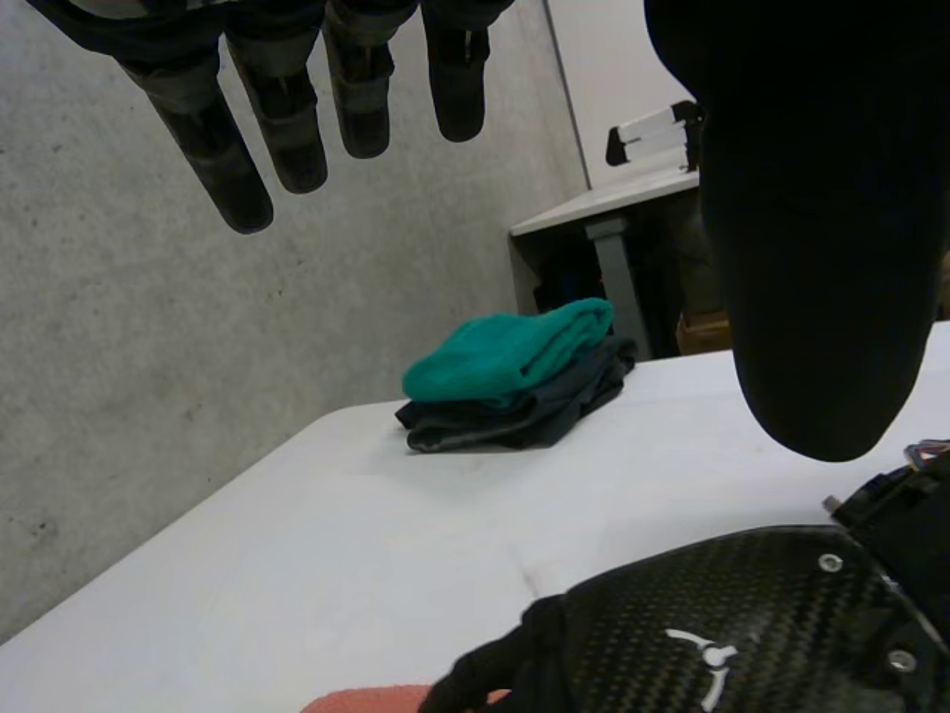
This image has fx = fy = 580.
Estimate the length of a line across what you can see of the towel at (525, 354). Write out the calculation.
True span ≈ 22.8 cm
Opposite edges: (404, 376), (599, 342)
Span in pixels = √((599 - 404)² + (376 - 342)²) = 198 px
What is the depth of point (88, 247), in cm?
66.2
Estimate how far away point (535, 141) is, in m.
2.135
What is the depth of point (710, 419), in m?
0.536
